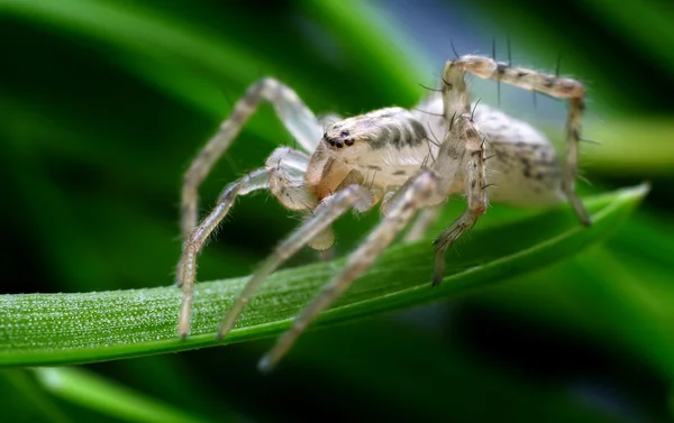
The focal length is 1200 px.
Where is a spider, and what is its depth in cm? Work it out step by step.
Location: (385, 176)
Edge pixels: (187, 237), (581, 116)
Apparent span = sqrt((581 - 187)^2 + (237 - 116)^2) = 412 px
Real span ≈ 1.3 cm
Distance from the camera = focal length * real span / apparent span = 1200 * 1.3 / 412 = 3.8 cm
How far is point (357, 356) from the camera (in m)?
0.043
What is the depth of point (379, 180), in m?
0.038
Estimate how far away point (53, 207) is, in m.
0.044
